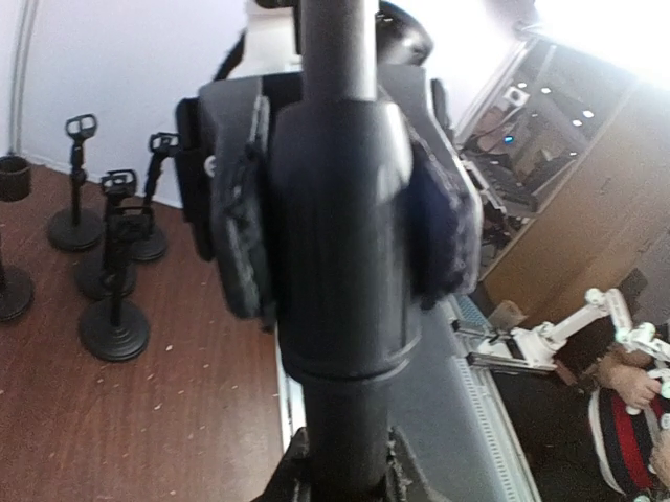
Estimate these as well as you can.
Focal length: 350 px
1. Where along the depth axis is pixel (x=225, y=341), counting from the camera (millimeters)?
554 mm
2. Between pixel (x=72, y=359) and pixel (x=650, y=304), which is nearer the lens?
Pixel (x=72, y=359)
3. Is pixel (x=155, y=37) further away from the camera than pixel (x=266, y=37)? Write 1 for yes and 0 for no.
1
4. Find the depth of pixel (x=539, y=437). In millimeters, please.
754 mm
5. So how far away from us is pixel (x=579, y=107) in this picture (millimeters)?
2511 mm
